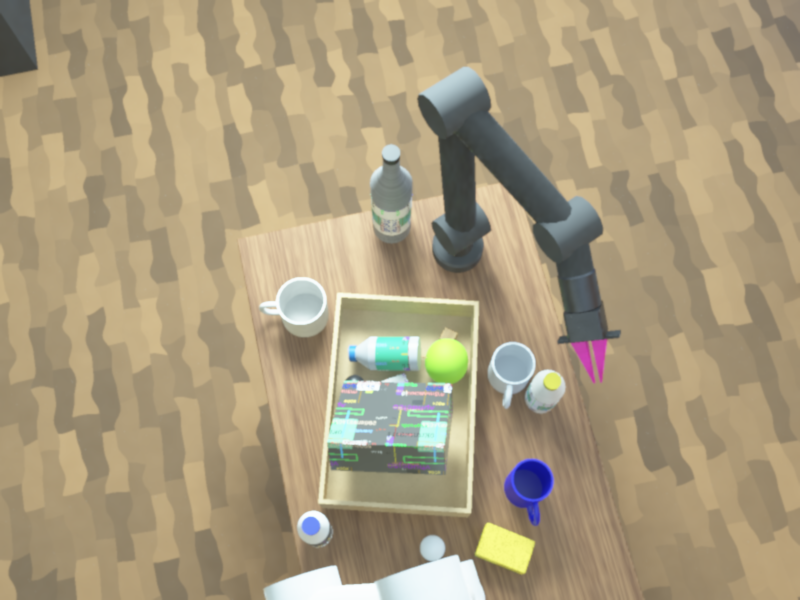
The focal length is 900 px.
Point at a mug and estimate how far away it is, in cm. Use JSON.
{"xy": [511, 369], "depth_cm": 168.0}
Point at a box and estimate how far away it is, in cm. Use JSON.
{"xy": [391, 428], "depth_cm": 147.1}
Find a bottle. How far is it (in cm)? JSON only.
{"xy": [391, 198], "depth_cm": 158.1}
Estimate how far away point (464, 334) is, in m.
1.702
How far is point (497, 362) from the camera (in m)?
1.684
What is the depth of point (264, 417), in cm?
230.7
